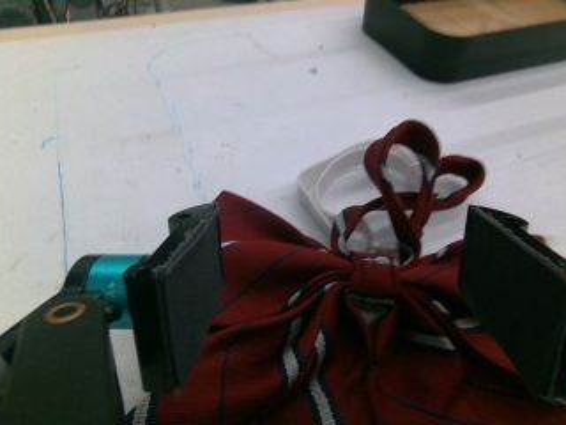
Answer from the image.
[request] Which has the larger depth value, point 351,188 or point 536,85?
[reply] point 536,85
[request] Estimate depth: point 84,71. (Unit: metres) Number only.
[reply] 0.232
[request] Please identify which of point 446,360 and point 259,225 is nearest the camera.
[reply] point 446,360
[request] Where along the depth axis is point 388,89, counting from the camera in metres? Number only.
[reply] 0.229
[request] How far would I have to move to get from point 446,360 to point 536,85 in a straight line in metres? Number only.
[reply] 0.216
[request] What depth does the camera see point 308,64 at in metres? Number only.
[reply] 0.247
